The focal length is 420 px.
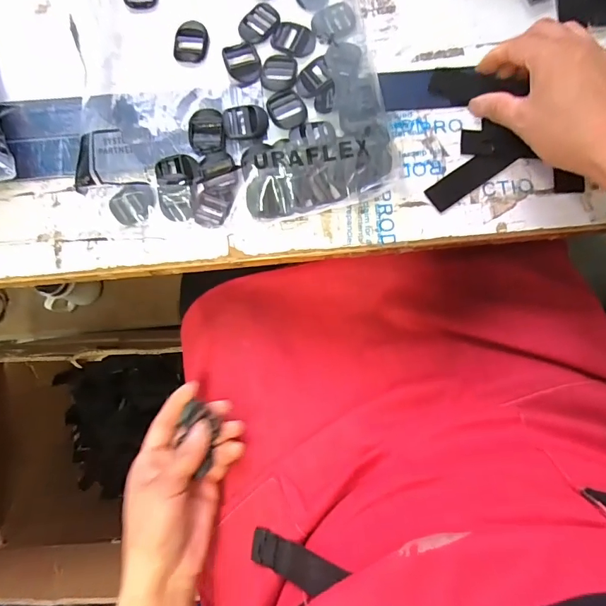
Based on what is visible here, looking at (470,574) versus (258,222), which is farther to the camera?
(258,222)

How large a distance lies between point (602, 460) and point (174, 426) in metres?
0.334

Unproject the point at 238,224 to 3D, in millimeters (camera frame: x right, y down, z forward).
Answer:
(-56, -68, 364)

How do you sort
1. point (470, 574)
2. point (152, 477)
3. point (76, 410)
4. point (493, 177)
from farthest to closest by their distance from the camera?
point (76, 410) > point (493, 177) > point (152, 477) > point (470, 574)

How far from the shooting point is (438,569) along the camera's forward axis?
20.3cm

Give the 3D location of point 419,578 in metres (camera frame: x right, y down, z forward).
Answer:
(0.056, 0.133, 0.204)

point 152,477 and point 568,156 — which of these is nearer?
point 568,156

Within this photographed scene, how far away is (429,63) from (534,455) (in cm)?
33.7

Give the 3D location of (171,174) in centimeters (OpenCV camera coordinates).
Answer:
(-11.6, -11.4, 37.2)

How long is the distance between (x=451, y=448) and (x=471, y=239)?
17.2 cm

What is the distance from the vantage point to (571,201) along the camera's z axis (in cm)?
35.2

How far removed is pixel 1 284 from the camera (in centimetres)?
37.8

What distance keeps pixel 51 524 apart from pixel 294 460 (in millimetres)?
797

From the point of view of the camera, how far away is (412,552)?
0.212 metres

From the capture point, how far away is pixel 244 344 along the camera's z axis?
1.357ft

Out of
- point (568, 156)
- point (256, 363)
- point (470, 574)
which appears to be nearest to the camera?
point (470, 574)

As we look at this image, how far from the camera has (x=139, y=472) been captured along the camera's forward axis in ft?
1.090

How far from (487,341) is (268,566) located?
280 millimetres

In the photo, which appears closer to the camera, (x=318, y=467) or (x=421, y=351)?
(x=318, y=467)

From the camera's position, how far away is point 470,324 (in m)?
0.429

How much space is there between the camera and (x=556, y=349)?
37.7cm

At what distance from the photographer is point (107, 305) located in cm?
98.0

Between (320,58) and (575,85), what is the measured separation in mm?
206
